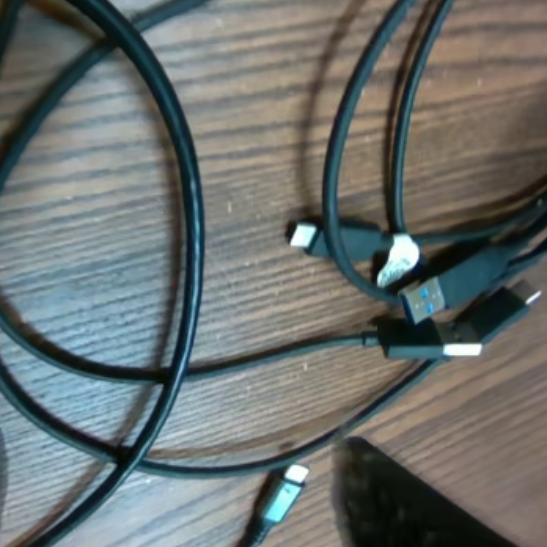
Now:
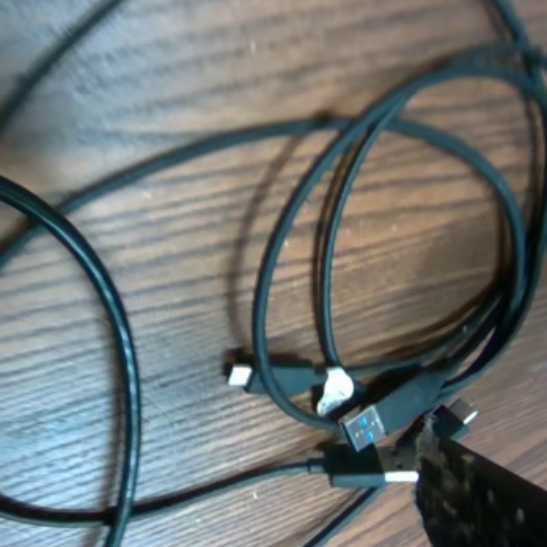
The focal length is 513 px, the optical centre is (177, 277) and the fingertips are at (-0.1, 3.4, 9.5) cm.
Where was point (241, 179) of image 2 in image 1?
[321, 11]
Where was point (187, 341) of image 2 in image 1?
[250, 196]
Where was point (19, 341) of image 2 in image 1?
[79, 183]
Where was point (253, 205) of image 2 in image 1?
[332, 43]
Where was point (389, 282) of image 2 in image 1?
[465, 145]
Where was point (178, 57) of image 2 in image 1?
out of view
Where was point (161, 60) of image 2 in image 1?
out of view
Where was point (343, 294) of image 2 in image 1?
[416, 156]
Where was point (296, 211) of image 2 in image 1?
[378, 54]
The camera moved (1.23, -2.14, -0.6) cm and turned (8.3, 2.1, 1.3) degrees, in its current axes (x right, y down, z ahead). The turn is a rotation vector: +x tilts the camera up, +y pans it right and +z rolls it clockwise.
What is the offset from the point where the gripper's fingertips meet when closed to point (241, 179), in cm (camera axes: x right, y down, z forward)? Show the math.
Same point in image 1: (321, 11)
Lens distortion: small
Corrected for the turn = (321, 11) rotated by (-8.3, -2.1, -1.3) degrees = (288, 98)
Parallax in y = 98 - 179 = -81 px
Pixels from centre = 98 - 277 = -179 px
Depth = (focal length * move down - pixels from centre * move ahead) / parallax = (513 * (-2.14) - (-179) * (-0.6)) / (-81) = (-1097.82 - 107.4) / (-81) = -1205.22 / (-81) = 14.9 cm
Right of the camera = (x - centre x) * depth / focal length = (241 - 177) * 14.9 / 513 = 1.9 cm
Down from the camera = (y - centre y) * depth / focal length = (179 - 277) * 14.9 / 513 = -2.8 cm
Offset = (right, down, depth) - fingertips = (1.9, -2.8, 14.9) - (-0.1, 3.4, 9.5) = (2.0, -6.2, 5.4) cm
Would closing now pinch that exact spot? no
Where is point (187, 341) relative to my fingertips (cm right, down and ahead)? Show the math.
Same point in image 1: (250, 196)
Lens distortion: small
Corrected for the turn = (250, 196) rotated by (-8.3, -2.1, -1.3) degrees = (229, 270)
Parallax in y = 270 - 341 = -71 px
Pixels from centre = 270 - 277 = -7 px
Depth = (focal length * move down - pixels from centre * move ahead) / parallax = (513 * (-2.14) - (-7) * (-0.6)) / (-71) = (-1097.82 - 4.2) / (-71) = -1102.02 / (-71) = 15.5 cm
Right of the camera = (x - centre x) * depth / focal length = (187 - 177) * 15.5 / 513 = 0.3 cm
Down from the camera = (y - centre y) * depth / focal length = (341 - 277) * 15.5 / 513 = 1.9 cm
Offset = (right, down, depth) - fingertips = (0.3, 1.9, 15.5) - (-0.1, 3.4, 9.5) = (0.4, -1.5, 6.0) cm
Would closing now pinch that exact spot? no
